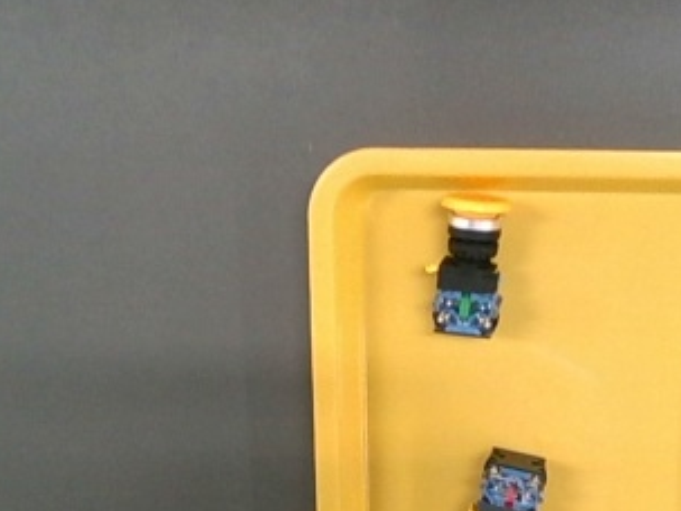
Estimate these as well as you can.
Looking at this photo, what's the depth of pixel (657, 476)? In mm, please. 487
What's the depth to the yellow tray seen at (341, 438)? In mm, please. 509
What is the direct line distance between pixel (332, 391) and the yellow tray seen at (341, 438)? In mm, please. 30
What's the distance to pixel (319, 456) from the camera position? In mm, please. 510
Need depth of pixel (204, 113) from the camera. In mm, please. 530
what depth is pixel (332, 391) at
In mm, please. 502
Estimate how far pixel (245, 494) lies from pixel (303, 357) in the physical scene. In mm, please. 100
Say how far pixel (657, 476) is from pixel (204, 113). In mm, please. 343
